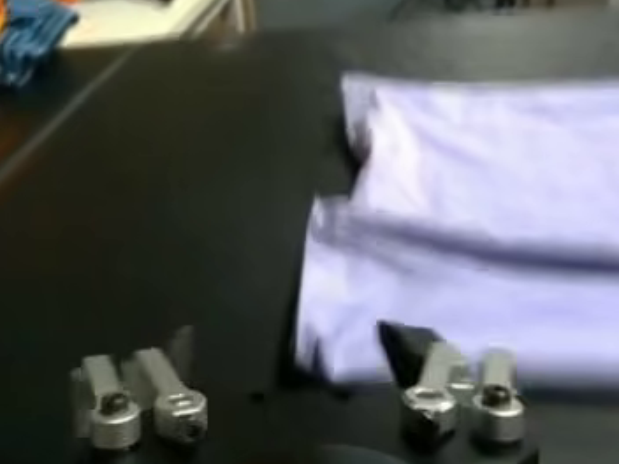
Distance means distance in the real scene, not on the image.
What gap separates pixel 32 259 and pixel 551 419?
0.979 feet

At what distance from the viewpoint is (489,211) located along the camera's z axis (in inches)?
13.42

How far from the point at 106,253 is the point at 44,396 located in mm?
107

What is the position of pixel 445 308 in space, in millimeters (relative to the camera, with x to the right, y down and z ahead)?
(66, 37, 289)

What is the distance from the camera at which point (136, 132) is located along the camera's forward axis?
1.612 feet

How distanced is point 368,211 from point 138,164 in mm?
205

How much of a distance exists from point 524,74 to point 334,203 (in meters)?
0.25

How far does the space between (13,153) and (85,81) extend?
16.0 centimetres

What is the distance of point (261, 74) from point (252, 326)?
0.35m

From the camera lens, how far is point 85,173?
439 millimetres

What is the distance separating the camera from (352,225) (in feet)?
1.09

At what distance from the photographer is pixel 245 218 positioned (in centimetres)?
37.1

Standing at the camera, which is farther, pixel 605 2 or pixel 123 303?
pixel 605 2

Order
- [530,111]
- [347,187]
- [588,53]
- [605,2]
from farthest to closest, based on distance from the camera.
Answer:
[605,2] → [588,53] → [530,111] → [347,187]

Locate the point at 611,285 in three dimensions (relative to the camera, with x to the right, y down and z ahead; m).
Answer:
(0.143, 0.025, 0.287)

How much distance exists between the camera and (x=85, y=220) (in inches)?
15.15

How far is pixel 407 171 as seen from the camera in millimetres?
372

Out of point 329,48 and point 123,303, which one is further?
point 329,48

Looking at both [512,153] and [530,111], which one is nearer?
[512,153]

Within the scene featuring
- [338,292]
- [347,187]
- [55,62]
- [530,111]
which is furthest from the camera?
[55,62]

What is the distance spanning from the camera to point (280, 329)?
0.949 ft

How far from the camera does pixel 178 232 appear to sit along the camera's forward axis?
0.36 m

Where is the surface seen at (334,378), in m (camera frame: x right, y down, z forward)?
(0.011, 0.065, 0.264)
